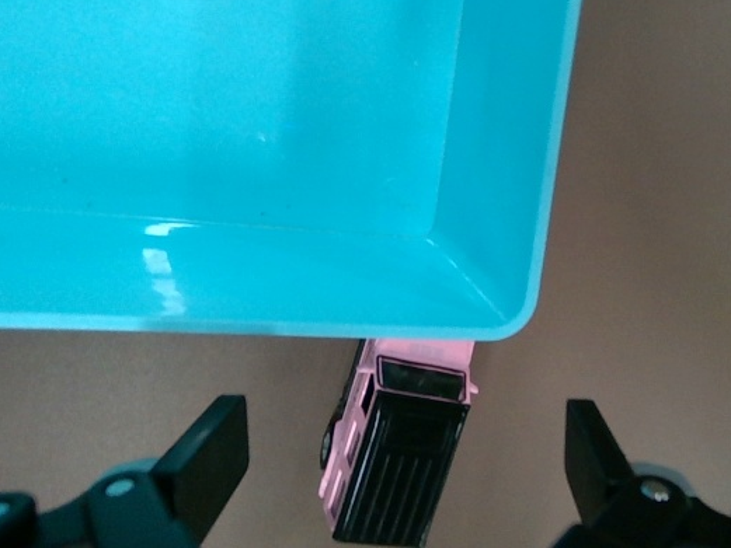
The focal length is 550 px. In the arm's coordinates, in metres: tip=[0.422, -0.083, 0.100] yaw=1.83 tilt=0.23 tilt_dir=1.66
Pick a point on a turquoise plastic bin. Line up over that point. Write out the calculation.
Turquoise plastic bin: pixel (282, 88)
Spot straight below the gripper: (373, 305)
Gap right in the image: about -0.037 m
Gap up in the image: about 0.102 m
Image right, in the arm's axes = (cos(yaw), sin(yaw)) = (cos(1.83), sin(1.83)) = (-0.256, 0.967)
Image up, in the arm's axes = (-sin(yaw), cos(yaw)) = (-0.967, -0.256)
Move = gap right * image right + gap up * image up = -0.037 * (-0.256, 0.967) + 0.102 * (-0.967, -0.256) = (-0.089, -0.062) m
Target = tip + move = (0.422, -0.083) + (-0.089, -0.062) = (0.333, -0.145) m
Length of the move = sqrt((-0.089)^2 + (-0.062)^2) = 0.108 m
Lined up before the move (within 0.02 m)? 0.108 >= 0.02, so no
